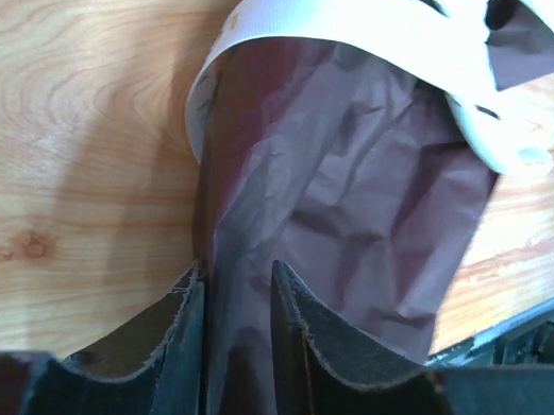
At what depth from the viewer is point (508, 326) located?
466 mm

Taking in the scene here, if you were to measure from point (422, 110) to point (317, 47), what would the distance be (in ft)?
0.255

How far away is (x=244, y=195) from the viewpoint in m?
0.138

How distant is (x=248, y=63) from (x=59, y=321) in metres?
0.113

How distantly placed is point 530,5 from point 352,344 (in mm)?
191

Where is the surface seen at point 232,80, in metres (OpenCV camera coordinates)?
(-0.015, -0.042, 0.152)

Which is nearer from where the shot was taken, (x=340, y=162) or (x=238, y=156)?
(x=238, y=156)

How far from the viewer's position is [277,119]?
0.144 meters

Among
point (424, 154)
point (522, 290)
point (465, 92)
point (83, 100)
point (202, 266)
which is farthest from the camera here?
point (522, 290)

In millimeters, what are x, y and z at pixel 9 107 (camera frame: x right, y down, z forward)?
(-84, -31, 138)

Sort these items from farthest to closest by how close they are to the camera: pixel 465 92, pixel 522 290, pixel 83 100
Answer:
pixel 522 290, pixel 465 92, pixel 83 100

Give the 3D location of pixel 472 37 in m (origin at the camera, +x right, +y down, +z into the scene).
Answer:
(0.077, -0.067, 0.188)

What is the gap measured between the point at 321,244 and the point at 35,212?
10.9 centimetres

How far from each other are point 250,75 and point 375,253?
97 mm

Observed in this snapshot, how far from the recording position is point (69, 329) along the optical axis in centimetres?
16.3

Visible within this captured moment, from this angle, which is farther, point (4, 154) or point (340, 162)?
point (340, 162)

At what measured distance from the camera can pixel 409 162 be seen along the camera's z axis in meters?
0.214

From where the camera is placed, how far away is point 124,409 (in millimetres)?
46

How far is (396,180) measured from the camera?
0.690ft

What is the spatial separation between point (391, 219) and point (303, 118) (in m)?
0.078

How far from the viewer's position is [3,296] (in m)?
0.146

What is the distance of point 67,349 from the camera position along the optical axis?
0.164m

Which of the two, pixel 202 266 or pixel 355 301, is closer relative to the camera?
pixel 202 266
